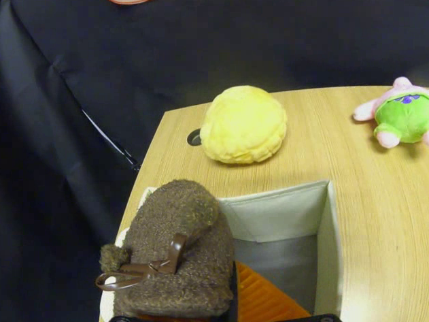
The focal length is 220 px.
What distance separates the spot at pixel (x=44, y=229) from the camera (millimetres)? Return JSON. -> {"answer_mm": 540}
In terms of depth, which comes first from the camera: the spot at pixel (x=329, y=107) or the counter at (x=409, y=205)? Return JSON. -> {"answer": "counter at (x=409, y=205)"}
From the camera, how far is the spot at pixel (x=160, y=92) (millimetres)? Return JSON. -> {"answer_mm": 695}
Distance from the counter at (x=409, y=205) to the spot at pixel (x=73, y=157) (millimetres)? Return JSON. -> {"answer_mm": 910}
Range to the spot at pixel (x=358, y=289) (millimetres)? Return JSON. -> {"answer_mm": 206}
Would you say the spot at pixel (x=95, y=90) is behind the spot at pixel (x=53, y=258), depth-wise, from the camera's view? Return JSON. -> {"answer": true}
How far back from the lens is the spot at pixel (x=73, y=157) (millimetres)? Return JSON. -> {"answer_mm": 665}
